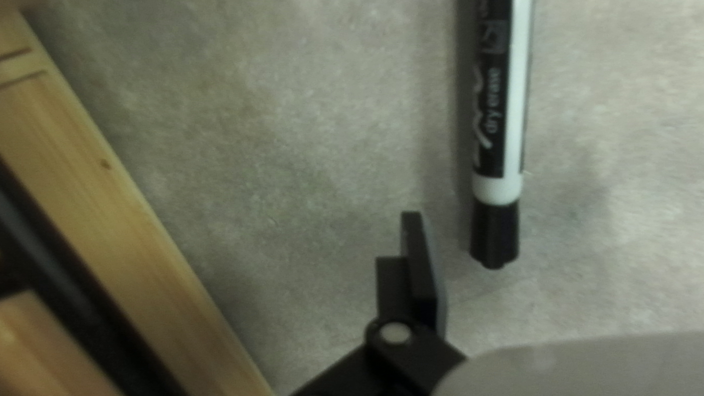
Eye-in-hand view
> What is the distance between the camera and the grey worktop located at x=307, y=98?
Around 191 mm.
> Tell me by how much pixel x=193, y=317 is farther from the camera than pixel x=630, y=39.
Around 38 mm.
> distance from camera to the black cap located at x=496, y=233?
Around 188 mm.
